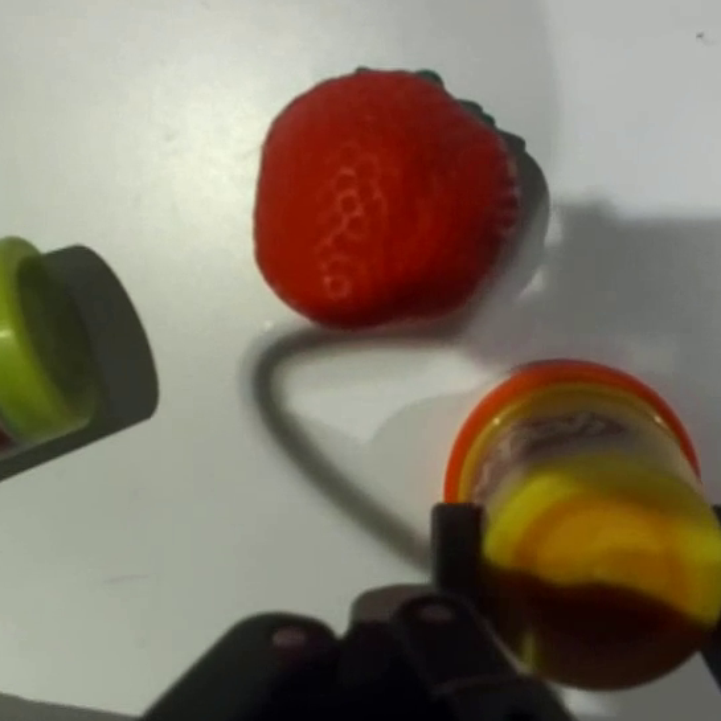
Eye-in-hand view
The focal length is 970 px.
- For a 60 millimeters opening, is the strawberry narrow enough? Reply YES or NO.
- YES
